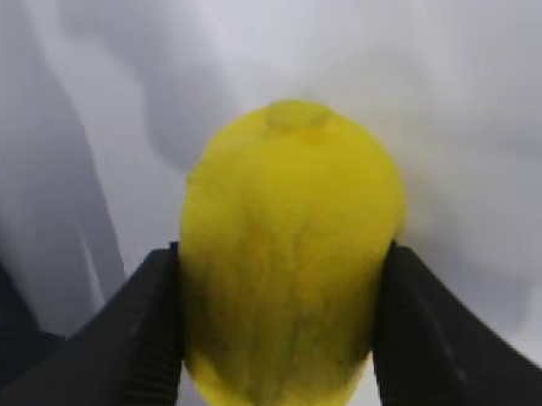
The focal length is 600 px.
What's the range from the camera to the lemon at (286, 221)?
About 97mm.
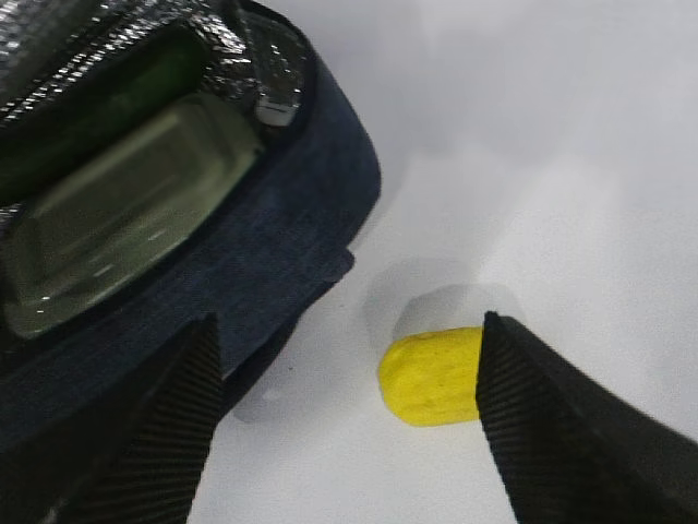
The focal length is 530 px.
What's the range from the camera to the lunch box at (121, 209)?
About 253mm.
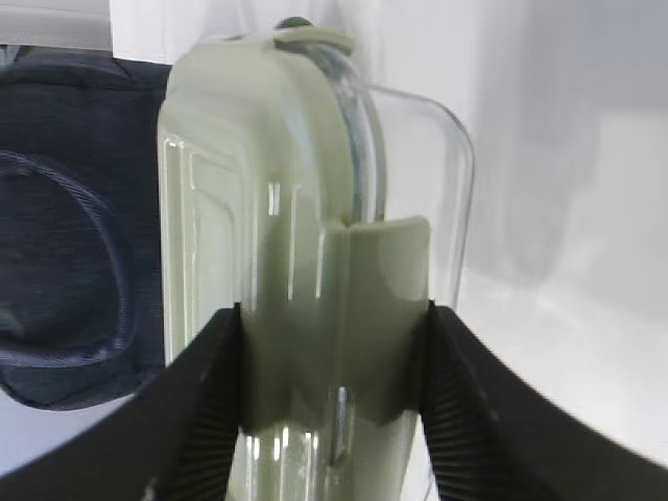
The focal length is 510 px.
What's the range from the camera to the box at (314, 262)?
About 92mm.
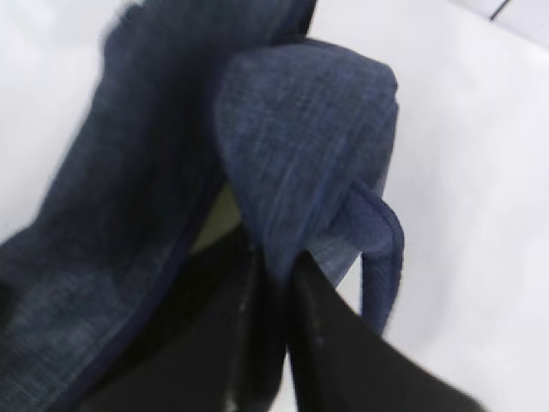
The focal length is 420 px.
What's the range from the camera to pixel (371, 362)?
About 68mm.
